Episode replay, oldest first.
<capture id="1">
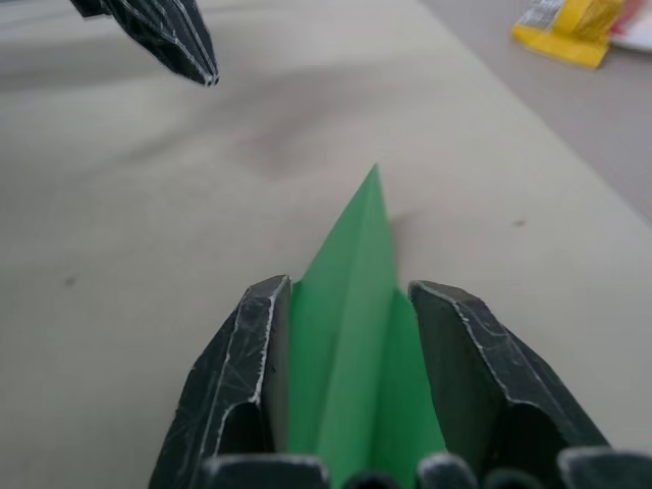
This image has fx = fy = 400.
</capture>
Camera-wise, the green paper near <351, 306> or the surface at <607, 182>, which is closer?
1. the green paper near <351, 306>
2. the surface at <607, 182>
1
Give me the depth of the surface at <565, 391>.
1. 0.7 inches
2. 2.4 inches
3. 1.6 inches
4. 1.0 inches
2
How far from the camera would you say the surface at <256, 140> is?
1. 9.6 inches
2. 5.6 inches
1
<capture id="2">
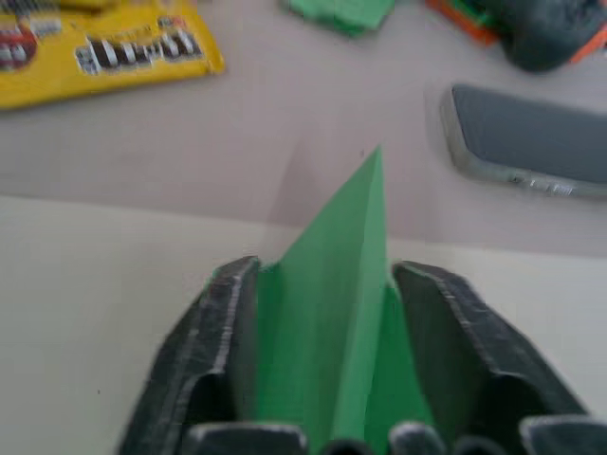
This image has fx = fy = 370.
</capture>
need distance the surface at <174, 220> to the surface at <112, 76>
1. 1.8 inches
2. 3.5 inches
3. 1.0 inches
2
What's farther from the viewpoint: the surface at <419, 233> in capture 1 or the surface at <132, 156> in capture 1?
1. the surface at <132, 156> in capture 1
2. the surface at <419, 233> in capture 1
1
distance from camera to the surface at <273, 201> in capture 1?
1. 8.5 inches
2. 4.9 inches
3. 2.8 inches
1
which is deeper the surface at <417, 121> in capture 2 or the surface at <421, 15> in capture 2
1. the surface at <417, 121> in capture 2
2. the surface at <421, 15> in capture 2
2
